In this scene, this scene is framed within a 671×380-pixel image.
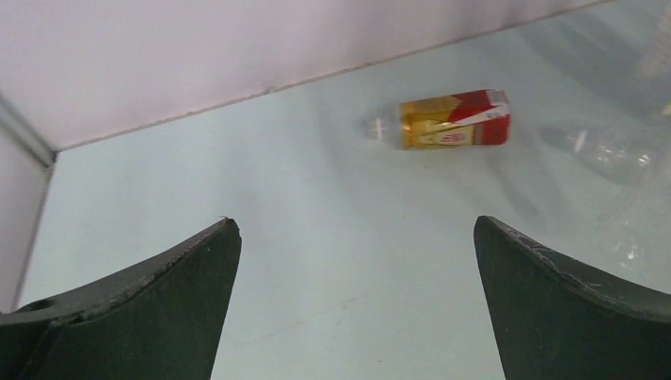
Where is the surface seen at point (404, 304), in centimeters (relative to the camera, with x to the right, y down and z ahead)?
(7.4, 12.1, 42.7)

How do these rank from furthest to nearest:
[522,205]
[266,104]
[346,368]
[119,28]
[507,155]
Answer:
1. [266,104]
2. [119,28]
3. [507,155]
4. [522,205]
5. [346,368]

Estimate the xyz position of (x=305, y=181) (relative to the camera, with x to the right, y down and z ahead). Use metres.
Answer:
(-0.039, -0.011, 0.553)

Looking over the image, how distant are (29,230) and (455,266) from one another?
1.898ft

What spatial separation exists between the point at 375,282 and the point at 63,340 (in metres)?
0.394

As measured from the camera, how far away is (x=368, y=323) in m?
0.422

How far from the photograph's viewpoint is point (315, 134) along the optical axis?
0.606 meters

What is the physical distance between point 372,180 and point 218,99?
323 mm

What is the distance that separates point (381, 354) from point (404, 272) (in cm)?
9.1

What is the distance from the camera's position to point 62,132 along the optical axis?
0.669 m

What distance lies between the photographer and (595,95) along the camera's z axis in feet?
1.870

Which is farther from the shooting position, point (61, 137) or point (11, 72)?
point (61, 137)

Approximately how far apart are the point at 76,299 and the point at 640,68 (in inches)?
25.99

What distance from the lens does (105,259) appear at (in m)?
0.525

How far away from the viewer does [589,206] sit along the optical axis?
462mm

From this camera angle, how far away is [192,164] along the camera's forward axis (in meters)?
0.607

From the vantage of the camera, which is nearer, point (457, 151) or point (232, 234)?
point (232, 234)

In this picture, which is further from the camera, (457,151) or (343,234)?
(457,151)

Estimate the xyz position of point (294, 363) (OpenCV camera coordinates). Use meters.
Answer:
(-0.040, 0.171, 0.410)

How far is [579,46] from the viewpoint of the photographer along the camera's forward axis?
0.646m

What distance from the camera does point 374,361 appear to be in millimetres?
399

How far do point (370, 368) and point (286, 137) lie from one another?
1.142ft

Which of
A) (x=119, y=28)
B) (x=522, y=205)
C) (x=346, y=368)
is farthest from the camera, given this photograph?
(x=119, y=28)
